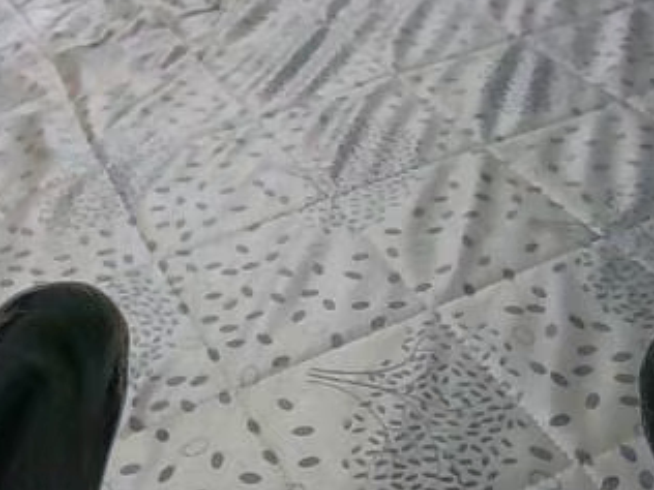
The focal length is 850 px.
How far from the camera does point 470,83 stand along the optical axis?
0.541 m

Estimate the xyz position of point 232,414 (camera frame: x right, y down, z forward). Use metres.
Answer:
(-0.040, 0.072, 0.353)

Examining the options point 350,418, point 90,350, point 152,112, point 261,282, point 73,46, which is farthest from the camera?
point 73,46

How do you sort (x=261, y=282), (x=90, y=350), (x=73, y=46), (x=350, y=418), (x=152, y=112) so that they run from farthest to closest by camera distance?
1. (x=73, y=46)
2. (x=152, y=112)
3. (x=261, y=282)
4. (x=350, y=418)
5. (x=90, y=350)

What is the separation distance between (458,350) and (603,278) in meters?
0.083

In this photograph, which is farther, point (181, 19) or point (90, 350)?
point (181, 19)

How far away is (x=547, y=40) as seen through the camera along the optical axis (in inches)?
22.62

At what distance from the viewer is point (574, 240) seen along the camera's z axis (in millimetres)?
413

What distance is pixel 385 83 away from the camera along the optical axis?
1.810ft

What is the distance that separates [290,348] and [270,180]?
13.4 centimetres

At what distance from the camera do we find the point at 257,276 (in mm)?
419

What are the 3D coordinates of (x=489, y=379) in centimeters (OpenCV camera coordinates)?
(6.9, 5.7, 35.1)

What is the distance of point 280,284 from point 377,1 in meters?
0.321

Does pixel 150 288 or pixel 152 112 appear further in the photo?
pixel 152 112

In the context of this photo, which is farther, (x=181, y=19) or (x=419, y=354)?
(x=181, y=19)

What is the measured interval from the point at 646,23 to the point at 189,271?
1.207 ft

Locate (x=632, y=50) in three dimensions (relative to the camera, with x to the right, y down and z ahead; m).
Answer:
(0.201, -0.128, 0.554)

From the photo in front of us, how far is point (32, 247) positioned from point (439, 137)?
24.0 centimetres

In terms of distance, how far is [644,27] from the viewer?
57.7 centimetres

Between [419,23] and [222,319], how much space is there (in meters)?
0.312

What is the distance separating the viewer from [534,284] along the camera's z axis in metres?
0.392

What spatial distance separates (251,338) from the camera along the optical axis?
0.387 m

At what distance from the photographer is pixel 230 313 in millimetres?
400
